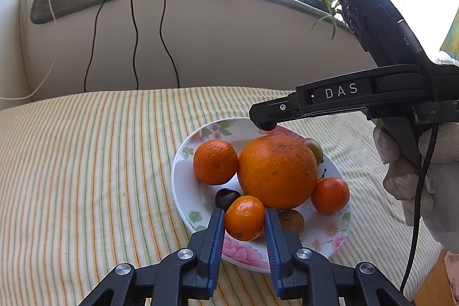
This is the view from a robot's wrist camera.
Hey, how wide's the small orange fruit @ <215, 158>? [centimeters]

3.7

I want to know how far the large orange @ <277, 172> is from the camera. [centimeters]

15.9

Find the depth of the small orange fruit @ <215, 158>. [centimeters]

16.5

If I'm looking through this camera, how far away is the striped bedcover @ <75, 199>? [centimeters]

14.7

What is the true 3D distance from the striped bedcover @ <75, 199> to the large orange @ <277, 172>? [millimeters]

189

